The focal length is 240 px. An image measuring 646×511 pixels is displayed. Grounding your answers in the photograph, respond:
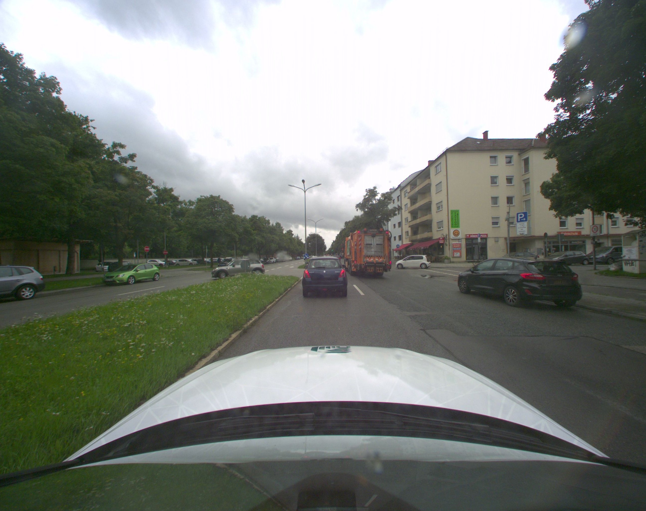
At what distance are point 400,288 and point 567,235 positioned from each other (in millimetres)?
33413

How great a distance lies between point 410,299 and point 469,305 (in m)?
1.78

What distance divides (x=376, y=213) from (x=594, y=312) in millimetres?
31664

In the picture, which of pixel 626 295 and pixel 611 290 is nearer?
pixel 626 295

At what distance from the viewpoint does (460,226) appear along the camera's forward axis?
32062mm

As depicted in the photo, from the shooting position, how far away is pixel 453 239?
105 ft

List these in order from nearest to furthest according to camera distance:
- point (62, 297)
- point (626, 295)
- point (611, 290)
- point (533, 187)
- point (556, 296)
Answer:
point (556, 296), point (626, 295), point (611, 290), point (62, 297), point (533, 187)

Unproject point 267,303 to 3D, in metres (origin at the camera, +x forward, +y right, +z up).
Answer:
(6.87, -1.70, -1.39)

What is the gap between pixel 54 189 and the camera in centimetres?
1312

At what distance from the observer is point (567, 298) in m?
6.55

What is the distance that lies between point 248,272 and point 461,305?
47.5ft

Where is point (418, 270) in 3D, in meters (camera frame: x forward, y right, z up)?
(22.59, 8.52, -1.52)

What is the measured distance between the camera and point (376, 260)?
1535cm

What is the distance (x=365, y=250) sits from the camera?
1529 cm

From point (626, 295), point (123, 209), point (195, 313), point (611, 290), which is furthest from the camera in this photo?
point (123, 209)

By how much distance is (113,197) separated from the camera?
18.3 m

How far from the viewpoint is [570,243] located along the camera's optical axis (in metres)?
30.6

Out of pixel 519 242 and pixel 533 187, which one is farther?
pixel 519 242

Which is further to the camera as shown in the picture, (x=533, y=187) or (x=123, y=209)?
(x=533, y=187)

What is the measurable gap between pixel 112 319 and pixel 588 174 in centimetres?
1760

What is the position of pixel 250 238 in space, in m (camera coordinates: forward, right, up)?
(44.84, -14.36, 2.90)

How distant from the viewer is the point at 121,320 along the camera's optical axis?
4.88 m

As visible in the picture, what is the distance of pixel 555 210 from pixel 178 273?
3554 cm
